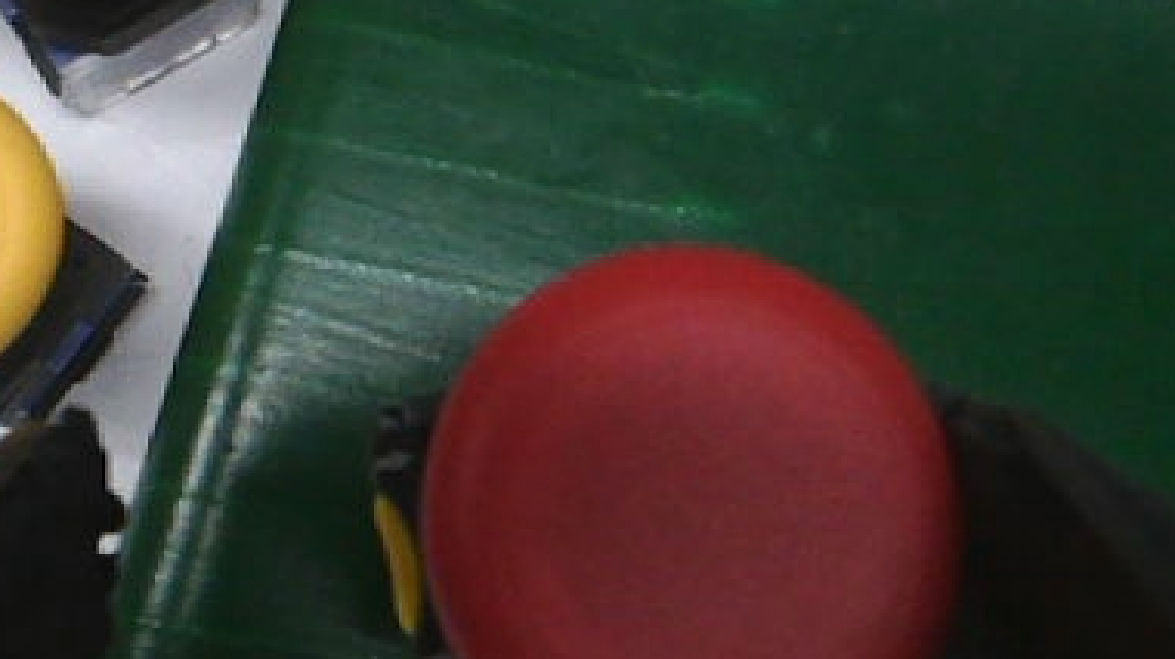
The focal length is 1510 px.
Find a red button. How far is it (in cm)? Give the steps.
Location: (691, 481)
Opposite edges: (425, 529), (957, 529)
Size in pixels = 957 - 425 = 532 px
Real size: about 3.8 cm
Depth = focal length * real size / size in pixels = 1510 * 3.8 / 532 = 10.8 cm
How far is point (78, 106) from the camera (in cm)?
24.4
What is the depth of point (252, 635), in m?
0.172
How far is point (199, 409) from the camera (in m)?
0.178
